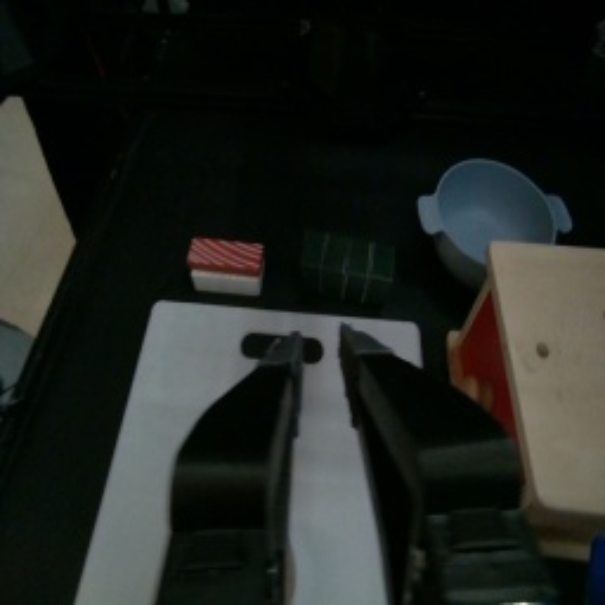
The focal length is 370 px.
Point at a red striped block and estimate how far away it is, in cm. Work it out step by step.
Pixel: (230, 256)
Edge pixels: (189, 262), (264, 271)
Size in pixels = √((264 - 189)² + (271 - 262)²) = 76 px
Physical size ≈ 7.5 cm
Distance from the camera = focal length · physical size / size in pixels = 370 · 7.5 / 76 = 36.5 cm
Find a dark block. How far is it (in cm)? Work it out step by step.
Pixel: (355, 256)
Edge pixels: (302, 260), (392, 277)
Size in pixels = √((392 - 302)² + (277 - 260)²) = 92 px
Physical size ≈ 8.8 cm
Distance from the camera = focal length · physical size / size in pixels = 370 · 8.8 / 92 = 35.4 cm
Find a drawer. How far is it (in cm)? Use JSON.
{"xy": [556, 355], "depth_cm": 23.7}
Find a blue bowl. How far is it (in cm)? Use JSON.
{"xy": [502, 209], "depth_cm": 40.1}
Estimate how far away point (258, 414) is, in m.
0.086
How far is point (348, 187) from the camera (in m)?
0.469
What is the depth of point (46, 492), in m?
0.294
